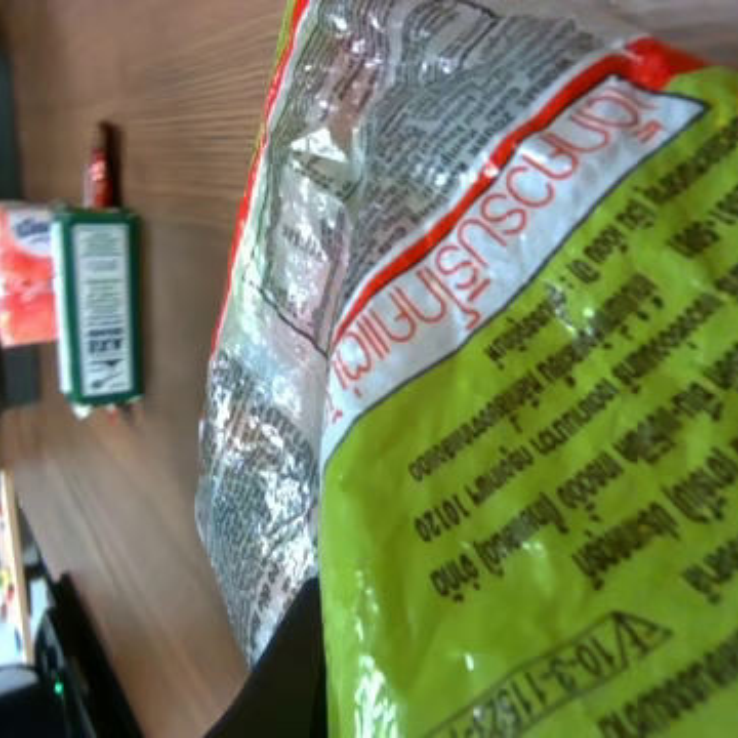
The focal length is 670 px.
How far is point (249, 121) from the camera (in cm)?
20.2
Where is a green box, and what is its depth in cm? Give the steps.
Pixel: (95, 234)
Edges: (93, 212), (101, 405)
Span in pixels = √((101 - 93)² + (405 - 212)²) = 193 px
Real span ≈ 9.2 cm
Distance from the camera = focal length × real span / span in pixels = 670 × 9.2 / 193 = 31.9 cm
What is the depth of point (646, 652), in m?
0.055
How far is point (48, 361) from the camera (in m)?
0.544
